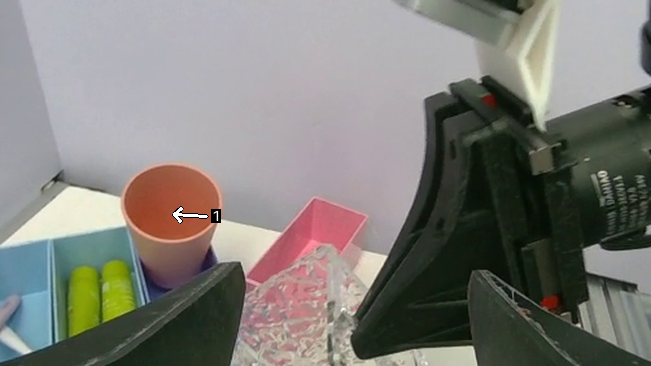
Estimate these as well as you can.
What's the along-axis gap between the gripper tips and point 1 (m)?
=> 0.261
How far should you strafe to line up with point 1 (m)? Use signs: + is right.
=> -0.207
